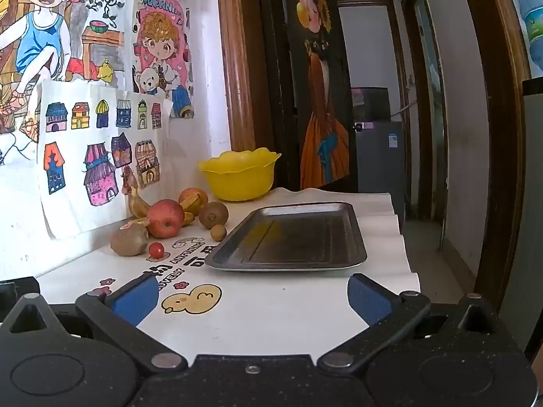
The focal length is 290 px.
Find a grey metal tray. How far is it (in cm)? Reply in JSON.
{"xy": [304, 237], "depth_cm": 46.0}
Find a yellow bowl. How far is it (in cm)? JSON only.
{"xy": [235, 175], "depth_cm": 68.8}
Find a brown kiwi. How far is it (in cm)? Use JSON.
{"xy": [213, 214], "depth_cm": 52.9}
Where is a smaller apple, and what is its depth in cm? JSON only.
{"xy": [157, 251], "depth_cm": 42.0}
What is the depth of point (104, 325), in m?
0.066
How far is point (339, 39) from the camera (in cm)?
147.8
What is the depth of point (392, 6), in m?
1.989
